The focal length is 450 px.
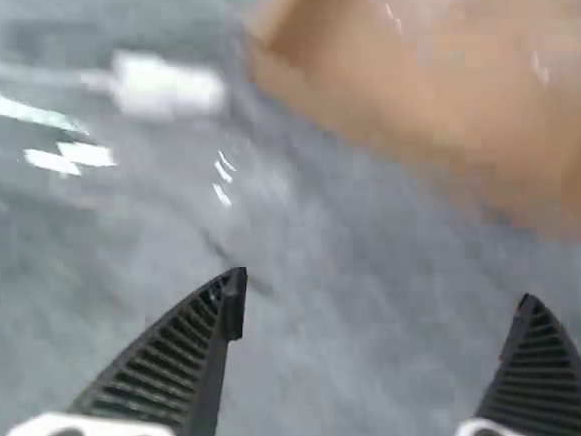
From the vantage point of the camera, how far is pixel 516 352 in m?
0.091

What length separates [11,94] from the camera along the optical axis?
8.18 inches

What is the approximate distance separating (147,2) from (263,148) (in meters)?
0.089

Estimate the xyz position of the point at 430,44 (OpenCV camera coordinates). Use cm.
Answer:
(6.8, -8.4, 21.8)

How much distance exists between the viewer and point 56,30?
0.692 ft

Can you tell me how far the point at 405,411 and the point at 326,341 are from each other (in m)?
0.045

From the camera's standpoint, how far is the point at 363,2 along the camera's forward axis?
21.8 centimetres

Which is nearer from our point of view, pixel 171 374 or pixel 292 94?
pixel 171 374

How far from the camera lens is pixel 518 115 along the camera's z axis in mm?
213

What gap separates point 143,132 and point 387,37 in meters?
0.125

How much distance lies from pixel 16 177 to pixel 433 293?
194 millimetres

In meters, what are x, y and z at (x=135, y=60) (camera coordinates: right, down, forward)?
(-0.072, -0.073, 0.210)

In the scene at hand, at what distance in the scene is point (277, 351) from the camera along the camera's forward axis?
19.8cm

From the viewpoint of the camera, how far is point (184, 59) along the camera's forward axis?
210mm

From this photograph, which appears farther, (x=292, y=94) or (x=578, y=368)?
(x=292, y=94)

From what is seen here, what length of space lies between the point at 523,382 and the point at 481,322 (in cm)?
12.5

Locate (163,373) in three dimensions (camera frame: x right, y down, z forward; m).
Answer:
(-0.027, 0.033, 0.098)

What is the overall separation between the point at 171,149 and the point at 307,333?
103mm

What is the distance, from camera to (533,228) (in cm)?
20.3

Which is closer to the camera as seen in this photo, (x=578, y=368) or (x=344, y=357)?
(x=578, y=368)

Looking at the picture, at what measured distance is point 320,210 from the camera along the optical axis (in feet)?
0.671
